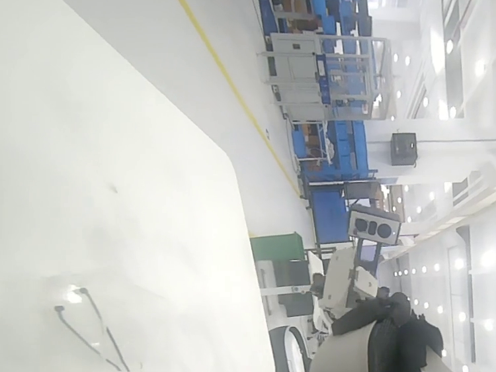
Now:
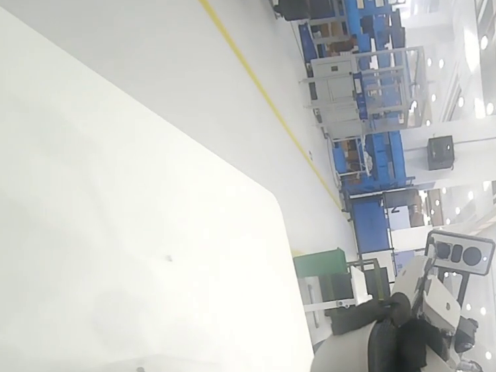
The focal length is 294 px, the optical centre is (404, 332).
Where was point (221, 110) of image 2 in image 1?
[168, 68]
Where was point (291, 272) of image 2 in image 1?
[245, 238]
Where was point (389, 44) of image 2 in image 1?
[355, 31]
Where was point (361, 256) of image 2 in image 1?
[319, 245]
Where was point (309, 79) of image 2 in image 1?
[268, 52]
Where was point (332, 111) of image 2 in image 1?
[293, 91]
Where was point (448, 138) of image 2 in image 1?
[412, 135]
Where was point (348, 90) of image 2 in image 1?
[310, 71]
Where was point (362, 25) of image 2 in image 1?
[328, 6]
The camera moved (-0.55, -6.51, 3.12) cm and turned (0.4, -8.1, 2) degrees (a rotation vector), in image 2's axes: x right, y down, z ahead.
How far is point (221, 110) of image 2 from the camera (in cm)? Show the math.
Match in image 1: (168, 68)
Lens distortion: small
Corrected for the turn = (168, 68) rotated by (-0.4, 8.1, -2) degrees = (223, 103)
Disparity in y = 103 - 110 = -7 px, too small to triangulate
Depth: about 192.8 cm
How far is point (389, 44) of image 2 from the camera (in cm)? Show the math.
Match in image 1: (355, 31)
Lens distortion: small
Corrected for the turn = (355, 31) rotated by (-0.4, 8.1, -2) degrees = (387, 41)
Disparity in y = 41 - 44 = -3 px, too small to triangulate
Depth: about 429.0 cm
